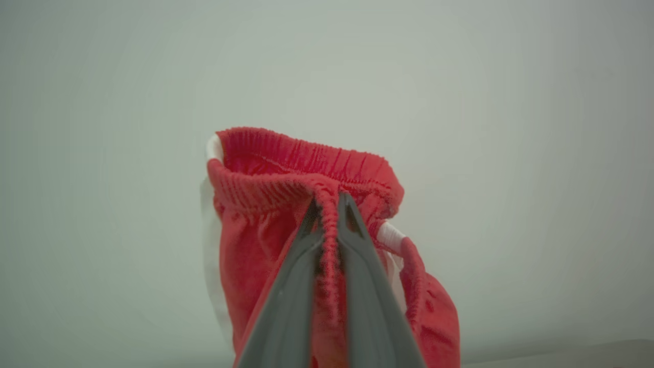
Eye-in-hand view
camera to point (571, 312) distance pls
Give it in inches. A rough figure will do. 22 in
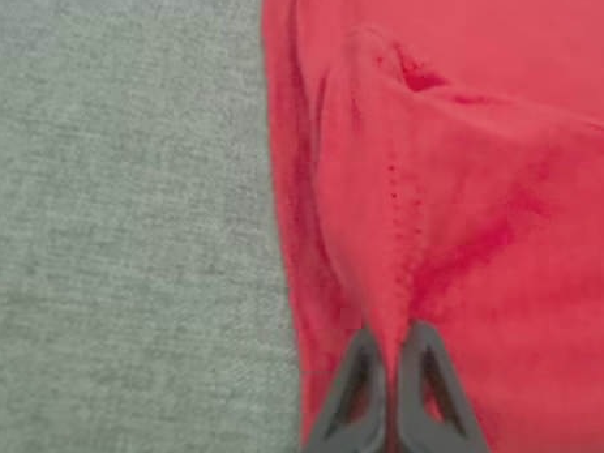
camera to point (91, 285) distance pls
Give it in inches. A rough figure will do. 4 in
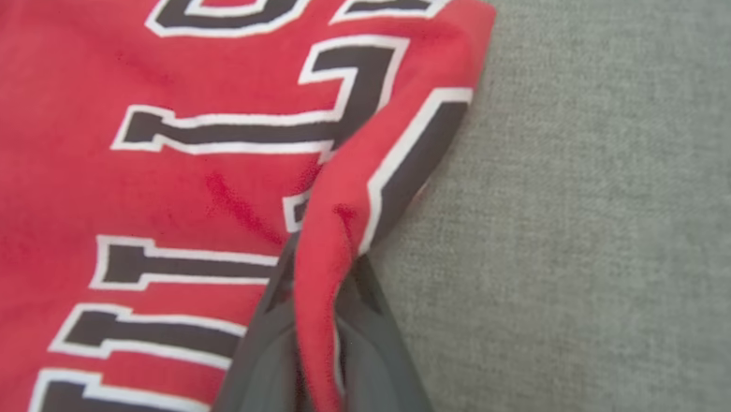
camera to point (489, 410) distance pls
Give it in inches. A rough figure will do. 3 in
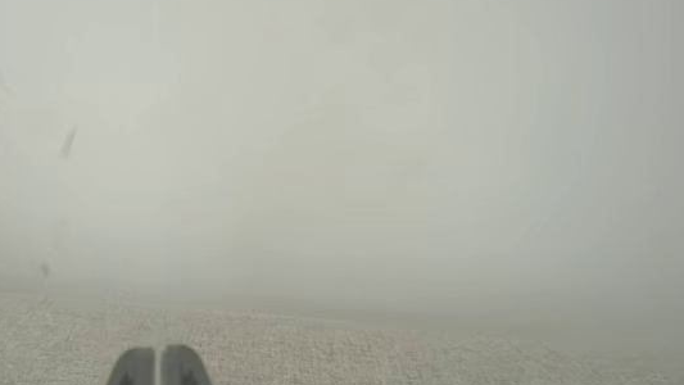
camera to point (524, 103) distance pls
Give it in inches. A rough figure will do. 13 in
